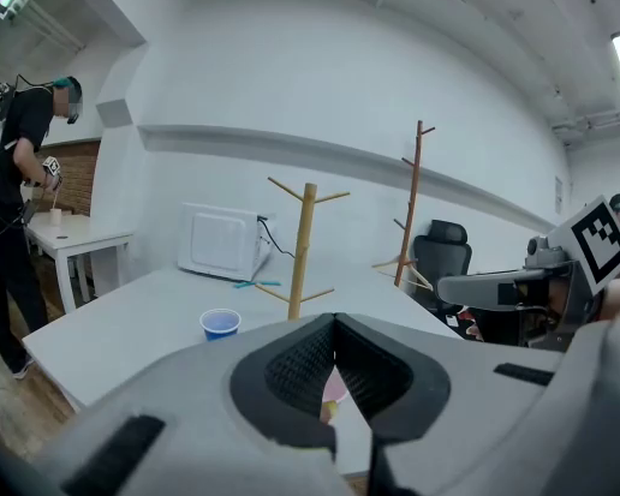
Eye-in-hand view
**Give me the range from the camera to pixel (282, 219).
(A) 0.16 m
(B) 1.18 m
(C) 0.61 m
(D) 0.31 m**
(B) 1.18 m

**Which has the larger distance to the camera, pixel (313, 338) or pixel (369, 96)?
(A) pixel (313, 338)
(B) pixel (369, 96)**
(B) pixel (369, 96)

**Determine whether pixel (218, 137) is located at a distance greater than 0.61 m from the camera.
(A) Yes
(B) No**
(A) Yes

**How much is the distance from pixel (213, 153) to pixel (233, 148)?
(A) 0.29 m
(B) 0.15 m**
(B) 0.15 m

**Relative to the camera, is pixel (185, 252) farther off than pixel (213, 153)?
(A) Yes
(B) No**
(B) No

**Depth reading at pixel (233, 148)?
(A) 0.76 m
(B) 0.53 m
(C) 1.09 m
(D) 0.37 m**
(C) 1.09 m

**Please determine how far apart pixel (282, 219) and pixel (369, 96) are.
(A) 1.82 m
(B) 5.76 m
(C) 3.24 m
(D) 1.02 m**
(D) 1.02 m

